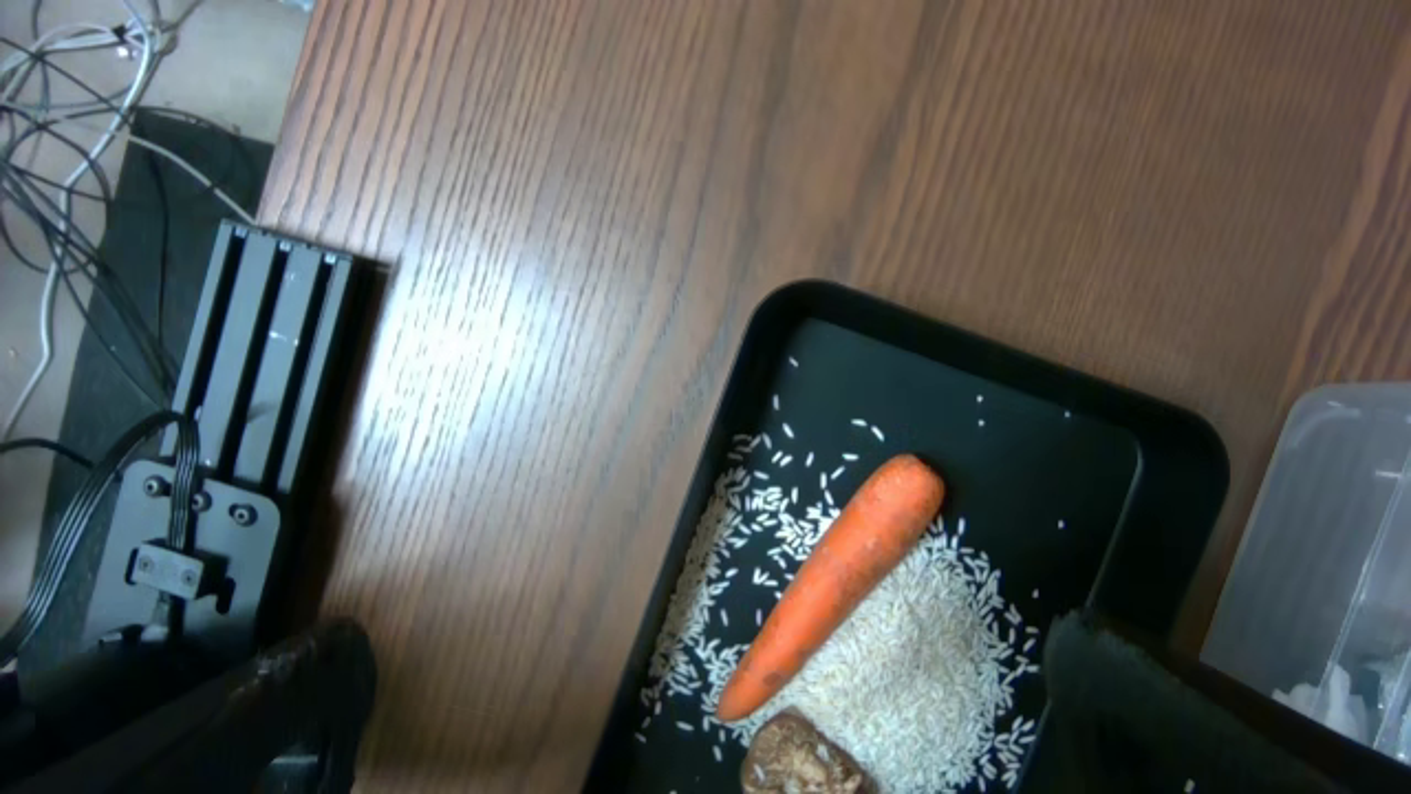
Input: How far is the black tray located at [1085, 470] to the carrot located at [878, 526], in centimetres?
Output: 9.7 cm
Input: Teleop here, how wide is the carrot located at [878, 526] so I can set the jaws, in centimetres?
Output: 2.6 cm
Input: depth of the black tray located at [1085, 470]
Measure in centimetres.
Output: 29.8 cm
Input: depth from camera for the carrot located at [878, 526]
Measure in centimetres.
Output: 27.7 cm
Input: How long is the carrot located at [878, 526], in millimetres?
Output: 136 mm
